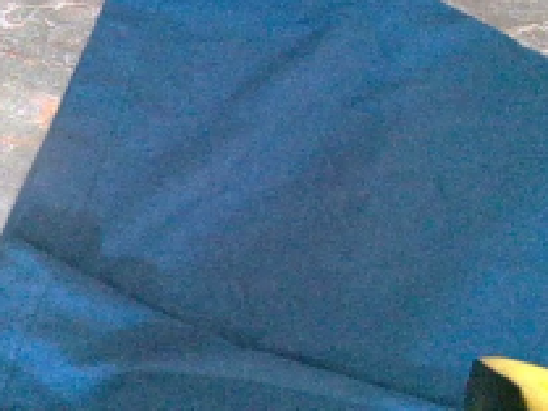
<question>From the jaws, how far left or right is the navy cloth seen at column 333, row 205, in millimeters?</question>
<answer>right 57 millimeters</answer>
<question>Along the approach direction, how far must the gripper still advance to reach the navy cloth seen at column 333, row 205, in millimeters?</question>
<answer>approximately 179 millimeters</answer>
